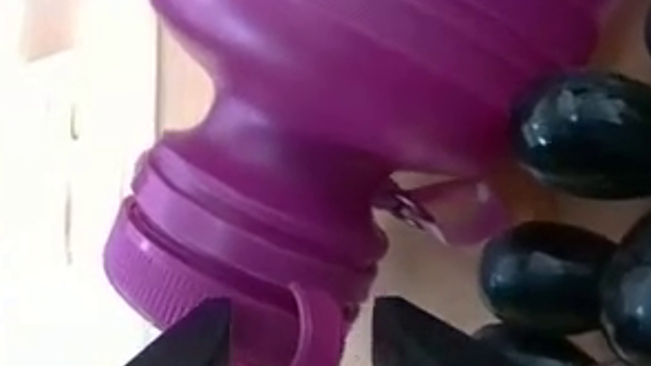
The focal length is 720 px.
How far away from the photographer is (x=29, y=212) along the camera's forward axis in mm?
235

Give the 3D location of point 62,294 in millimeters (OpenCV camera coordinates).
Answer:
(-83, 35, 217)

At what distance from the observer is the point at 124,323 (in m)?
0.198

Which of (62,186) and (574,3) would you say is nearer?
(574,3)

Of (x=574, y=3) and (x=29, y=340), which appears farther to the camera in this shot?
(x=29, y=340)

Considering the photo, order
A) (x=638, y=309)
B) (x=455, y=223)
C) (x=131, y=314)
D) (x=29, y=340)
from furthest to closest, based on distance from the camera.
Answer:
(x=29, y=340) → (x=131, y=314) → (x=455, y=223) → (x=638, y=309)

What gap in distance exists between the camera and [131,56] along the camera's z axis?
218 millimetres

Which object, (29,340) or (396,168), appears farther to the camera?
(29,340)

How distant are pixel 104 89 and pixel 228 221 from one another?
13.8cm

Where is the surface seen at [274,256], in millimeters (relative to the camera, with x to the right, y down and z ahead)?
(-7, 10, 101)

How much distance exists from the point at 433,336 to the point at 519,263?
1.8 cm

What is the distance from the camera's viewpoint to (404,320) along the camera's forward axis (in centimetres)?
9.7

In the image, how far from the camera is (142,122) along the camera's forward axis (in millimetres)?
210

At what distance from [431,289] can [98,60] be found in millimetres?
138

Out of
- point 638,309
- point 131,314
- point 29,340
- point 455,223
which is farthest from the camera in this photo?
point 29,340

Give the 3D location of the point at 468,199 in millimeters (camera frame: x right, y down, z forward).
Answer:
(21, 3, 111)

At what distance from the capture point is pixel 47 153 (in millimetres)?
235

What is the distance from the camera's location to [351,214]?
0.343 ft

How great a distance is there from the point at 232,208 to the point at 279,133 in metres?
0.013

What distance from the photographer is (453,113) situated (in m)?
0.098

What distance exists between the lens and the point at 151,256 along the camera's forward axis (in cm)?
10.4
